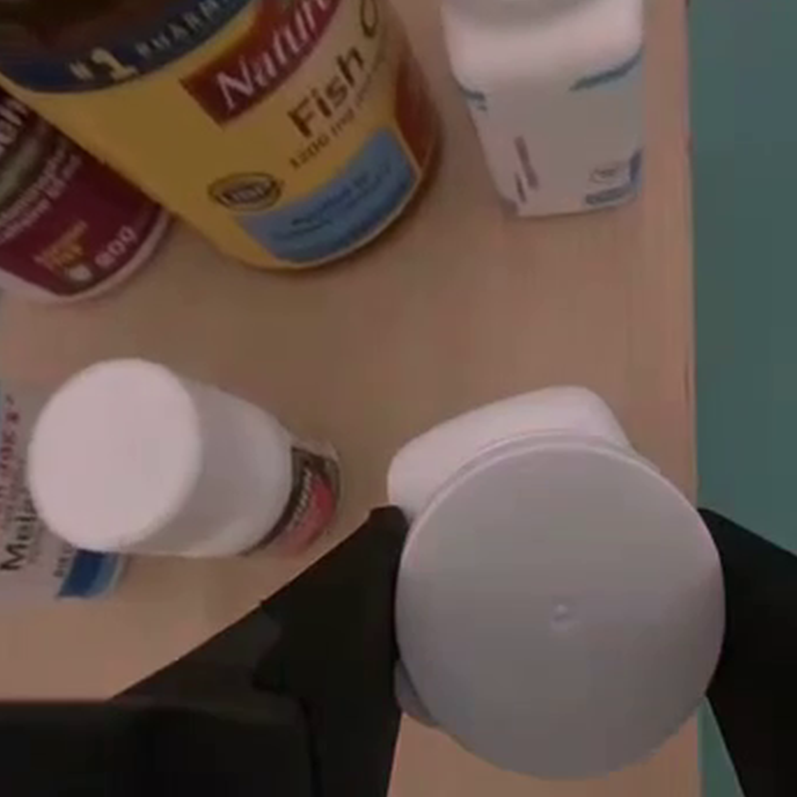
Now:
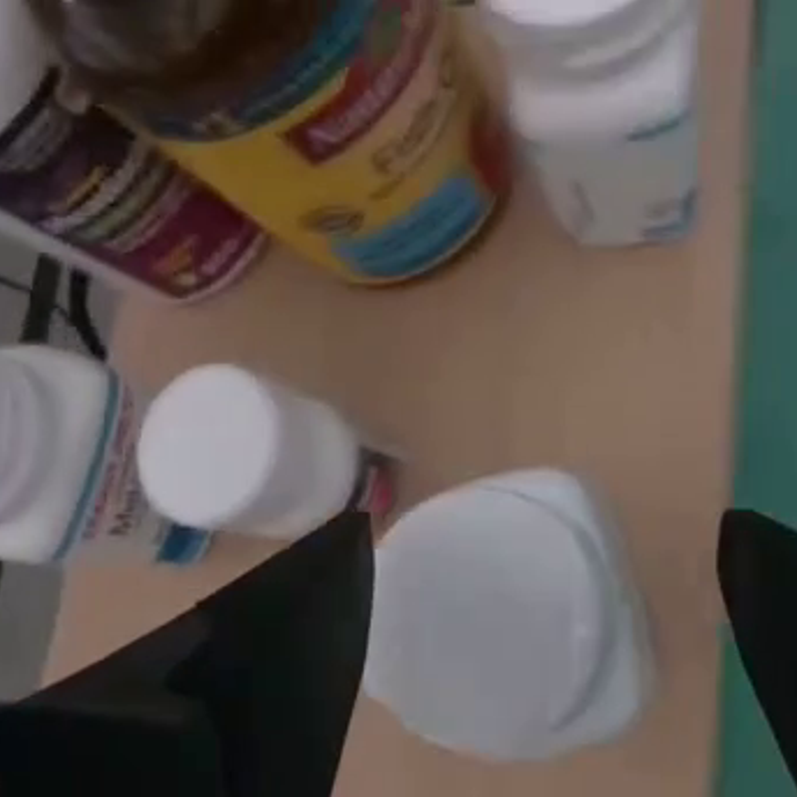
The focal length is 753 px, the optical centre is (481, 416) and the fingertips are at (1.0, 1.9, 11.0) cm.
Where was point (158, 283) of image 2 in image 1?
[42, 279]
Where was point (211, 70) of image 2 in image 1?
[93, 5]
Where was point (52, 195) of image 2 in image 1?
out of view
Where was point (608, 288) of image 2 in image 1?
[553, 258]
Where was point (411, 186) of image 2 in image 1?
[334, 150]
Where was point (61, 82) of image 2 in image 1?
out of view
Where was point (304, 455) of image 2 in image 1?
[232, 455]
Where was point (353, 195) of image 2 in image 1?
[269, 160]
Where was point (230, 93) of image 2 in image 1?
[117, 28]
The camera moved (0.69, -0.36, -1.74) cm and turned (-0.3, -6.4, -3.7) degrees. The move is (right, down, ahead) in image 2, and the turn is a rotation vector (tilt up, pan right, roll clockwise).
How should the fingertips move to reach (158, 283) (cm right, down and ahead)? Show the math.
In image 1: (42, 279)
Lens distortion: small
Corrected for the turn = (42, 279) rotated by (0.3, 6.4, 3.7) degrees = (157, 259)
Shift in y = 259 - 283 = -24 px
Pixels from centre = 259 - 416 = -157 px
Depth = (focal length × move down - pixels from centre × move ahead) / shift = (753 × (-0.36) - (-157) × (-1.74)) / (-24) = (-271.08 - 273.18) / (-24) = -544.26 / (-24) = 22.7 cm
Right of the camera = (x - centre x) × depth / focal length = (158 - 481) × 22.7 / 753 = -9.7 cm
Down from the camera = (y - centre y) × depth / focal length = (283 - 416) × 22.7 / 753 = -4.0 cm
From the fingertips = (right, down, depth) - fingertips = (-9.7, -4.0, 22.7) - (1.0, 1.9, 11.0) = (-10.7, -5.9, 11.7) cm
Between the fingers? no
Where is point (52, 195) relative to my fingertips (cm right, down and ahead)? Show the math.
In image 1: out of view, so can't triangulate
Depth ≈ 17.2 cm
Right of the camera = (x - centre x) × depth / focal length = (52 - 481) × 17.2 / 753 = -9.8 cm
Down from the camera = (y - centre y) × depth / focal length = (195 - 416) × 17.2 / 753 = -5.0 cm
From the fingertips = (right, down, depth) - fingertips = (-9.8, -5.0, 17.2) - (1.0, 1.9, 11.0) = (-10.8, -6.9, 6.2) cm
Between the fingers? no
